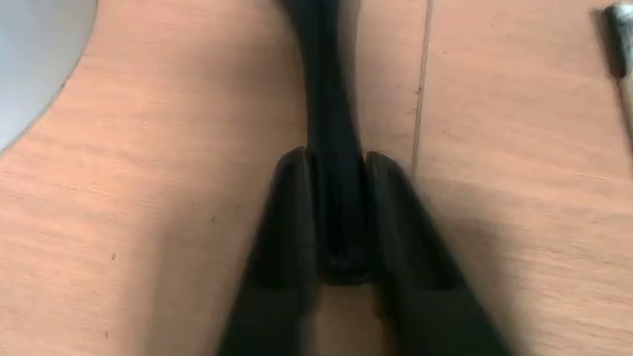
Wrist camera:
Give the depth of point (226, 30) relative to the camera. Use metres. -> 0.162 m
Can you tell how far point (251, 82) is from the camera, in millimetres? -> 154 mm
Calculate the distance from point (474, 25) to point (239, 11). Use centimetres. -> 9.3 cm
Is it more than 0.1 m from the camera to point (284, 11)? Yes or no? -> yes
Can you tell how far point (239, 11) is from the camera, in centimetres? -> 16.5 cm
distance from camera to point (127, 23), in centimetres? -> 16.3 cm
